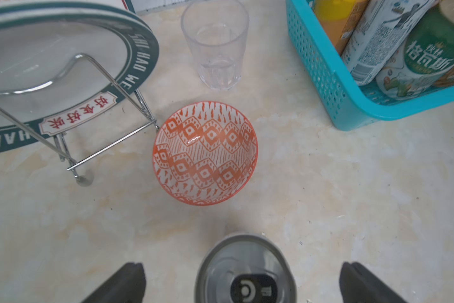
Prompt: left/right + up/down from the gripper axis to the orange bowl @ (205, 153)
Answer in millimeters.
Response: left: 39, down: 45

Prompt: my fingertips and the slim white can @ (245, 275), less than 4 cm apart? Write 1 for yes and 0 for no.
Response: 1

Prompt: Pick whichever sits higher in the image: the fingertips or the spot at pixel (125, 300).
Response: the fingertips

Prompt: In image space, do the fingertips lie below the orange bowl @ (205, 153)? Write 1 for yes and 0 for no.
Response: 1

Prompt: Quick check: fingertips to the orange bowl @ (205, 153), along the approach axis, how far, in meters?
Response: 0.181

